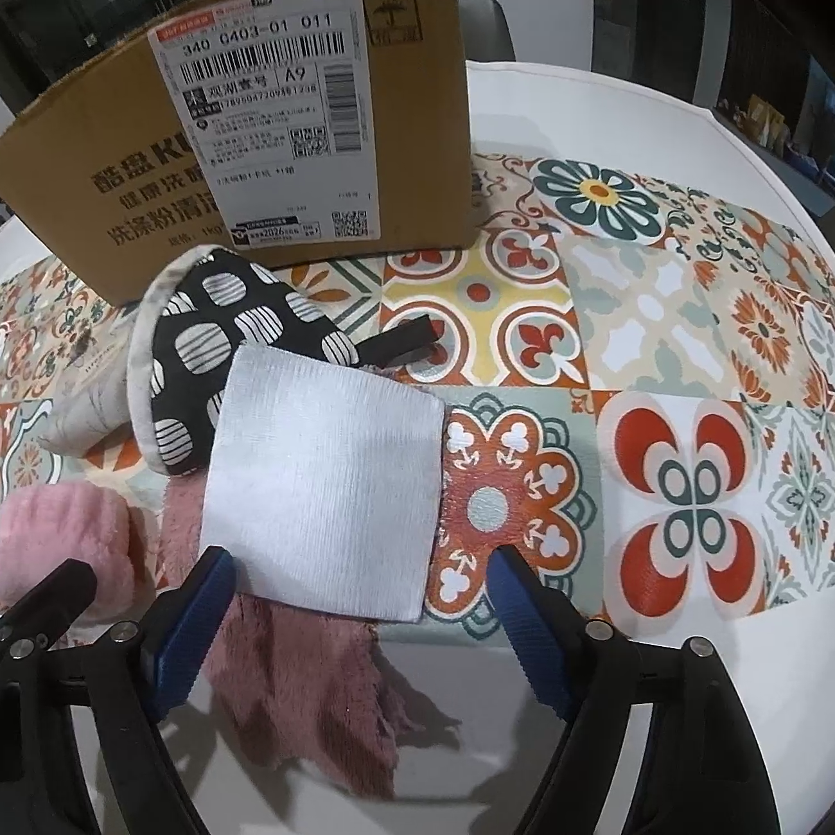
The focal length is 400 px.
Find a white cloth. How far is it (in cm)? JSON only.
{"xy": [323, 476], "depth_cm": 12.2}
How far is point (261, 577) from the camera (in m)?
0.12
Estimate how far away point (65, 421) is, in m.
0.16
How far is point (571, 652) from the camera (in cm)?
6.6
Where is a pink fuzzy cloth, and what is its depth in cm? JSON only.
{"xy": [49, 526], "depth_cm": 11.9}
